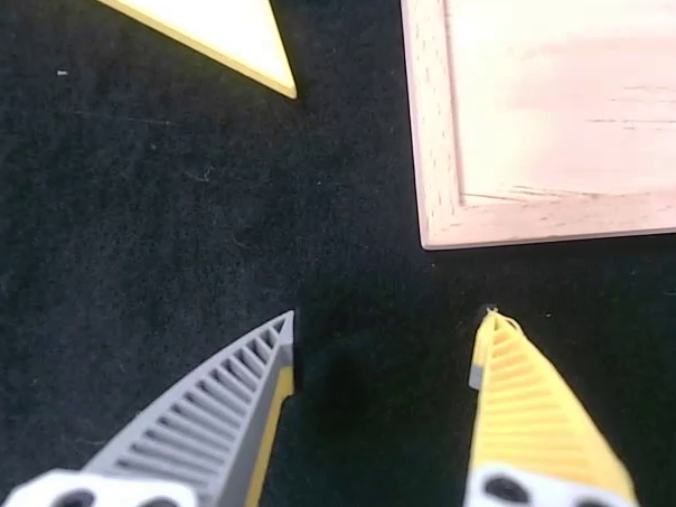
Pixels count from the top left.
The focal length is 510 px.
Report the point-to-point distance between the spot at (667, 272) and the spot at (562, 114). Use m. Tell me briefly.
My estimate is 0.051 m.
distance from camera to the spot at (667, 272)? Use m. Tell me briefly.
0.140 m from the camera.
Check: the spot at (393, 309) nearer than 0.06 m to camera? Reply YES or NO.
NO.
